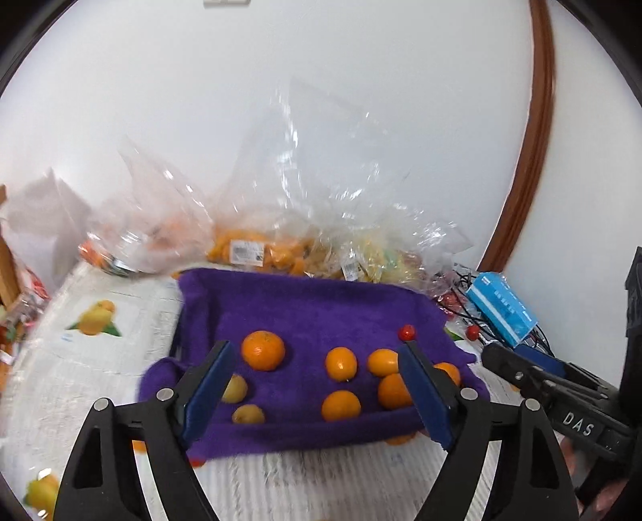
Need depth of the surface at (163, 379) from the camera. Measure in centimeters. ~15.8 cm
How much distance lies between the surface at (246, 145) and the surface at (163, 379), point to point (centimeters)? ~25.8 cm
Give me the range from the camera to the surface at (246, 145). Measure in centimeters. ~25.1 cm
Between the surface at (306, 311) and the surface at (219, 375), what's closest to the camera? the surface at (219, 375)
